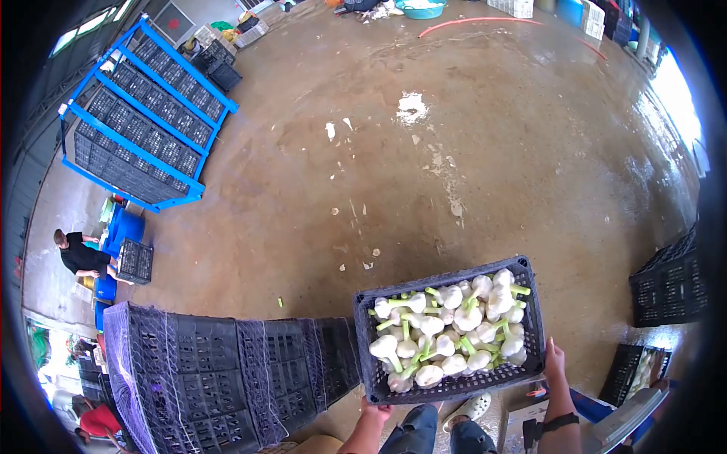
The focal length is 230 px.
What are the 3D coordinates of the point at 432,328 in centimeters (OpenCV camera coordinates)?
(17.3, 23.6, 50.3)

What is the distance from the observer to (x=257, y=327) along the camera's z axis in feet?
1.414

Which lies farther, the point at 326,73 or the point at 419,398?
the point at 326,73

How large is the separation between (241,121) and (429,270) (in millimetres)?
2237

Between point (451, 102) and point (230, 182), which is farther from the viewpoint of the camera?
point (230, 182)

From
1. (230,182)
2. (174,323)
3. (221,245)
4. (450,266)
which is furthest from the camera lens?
(230,182)

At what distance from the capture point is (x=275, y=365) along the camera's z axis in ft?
1.439

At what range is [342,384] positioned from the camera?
0.666 meters

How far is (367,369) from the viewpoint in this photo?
490 mm

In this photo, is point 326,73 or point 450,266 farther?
point 326,73

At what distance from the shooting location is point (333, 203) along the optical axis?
1.243 meters

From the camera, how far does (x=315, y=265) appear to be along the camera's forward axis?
1159 mm

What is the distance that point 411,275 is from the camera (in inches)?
38.90

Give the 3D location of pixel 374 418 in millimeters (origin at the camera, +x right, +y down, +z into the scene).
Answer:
(34, 452, 418)

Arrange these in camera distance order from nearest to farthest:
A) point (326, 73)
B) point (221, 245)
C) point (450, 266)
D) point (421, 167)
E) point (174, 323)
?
point (174, 323) < point (450, 266) < point (421, 167) < point (221, 245) < point (326, 73)

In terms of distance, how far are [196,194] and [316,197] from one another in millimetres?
1291

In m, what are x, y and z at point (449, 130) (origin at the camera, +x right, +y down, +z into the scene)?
(0.518, -0.577, 1.188)

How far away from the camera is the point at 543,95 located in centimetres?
103.2

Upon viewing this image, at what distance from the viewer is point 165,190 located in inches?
62.21

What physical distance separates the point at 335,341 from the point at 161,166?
1.903m

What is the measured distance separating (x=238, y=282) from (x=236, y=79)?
114.47 inches

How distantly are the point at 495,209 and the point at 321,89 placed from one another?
1647 mm

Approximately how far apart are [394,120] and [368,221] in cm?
70.2
